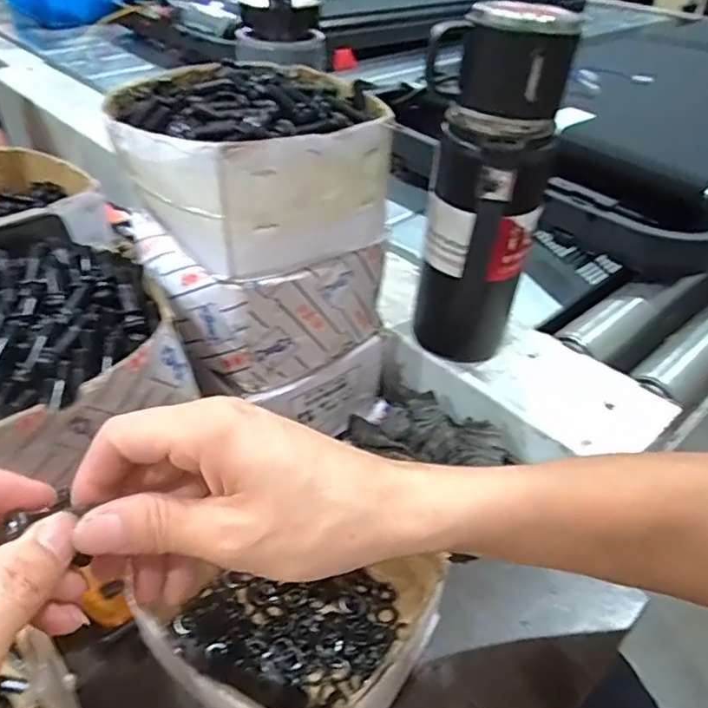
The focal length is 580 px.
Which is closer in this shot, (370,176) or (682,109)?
(370,176)

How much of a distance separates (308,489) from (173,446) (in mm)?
55

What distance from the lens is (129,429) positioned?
225mm

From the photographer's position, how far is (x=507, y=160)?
35.0 cm

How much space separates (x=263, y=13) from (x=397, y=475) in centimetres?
42.4

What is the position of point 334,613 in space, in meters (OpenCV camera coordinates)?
(-0.012, 0.164, 0.360)

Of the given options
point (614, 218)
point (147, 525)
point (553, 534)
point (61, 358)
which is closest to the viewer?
point (147, 525)

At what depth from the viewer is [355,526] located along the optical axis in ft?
0.713

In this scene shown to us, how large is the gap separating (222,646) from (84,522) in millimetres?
168

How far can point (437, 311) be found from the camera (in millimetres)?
450

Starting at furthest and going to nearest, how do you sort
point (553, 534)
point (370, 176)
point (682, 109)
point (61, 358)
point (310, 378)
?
1. point (682, 109)
2. point (310, 378)
3. point (370, 176)
4. point (61, 358)
5. point (553, 534)

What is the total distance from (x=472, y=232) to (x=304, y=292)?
0.379 feet

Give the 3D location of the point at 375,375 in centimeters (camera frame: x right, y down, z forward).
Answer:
(1.7, 1.7, 46.6)

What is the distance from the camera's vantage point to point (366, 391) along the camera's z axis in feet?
1.571

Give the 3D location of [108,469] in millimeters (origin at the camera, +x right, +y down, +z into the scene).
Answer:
(-99, 46, 230)

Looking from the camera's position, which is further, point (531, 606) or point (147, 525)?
point (531, 606)

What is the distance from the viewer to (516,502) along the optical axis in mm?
238

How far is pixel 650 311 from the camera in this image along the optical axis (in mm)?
548

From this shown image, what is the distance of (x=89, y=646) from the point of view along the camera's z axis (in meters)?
0.345

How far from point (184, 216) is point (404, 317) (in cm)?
22.2

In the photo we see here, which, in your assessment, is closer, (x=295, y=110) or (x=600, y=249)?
(x=295, y=110)

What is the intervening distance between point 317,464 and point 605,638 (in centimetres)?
27.2

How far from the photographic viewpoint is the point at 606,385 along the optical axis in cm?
45.9
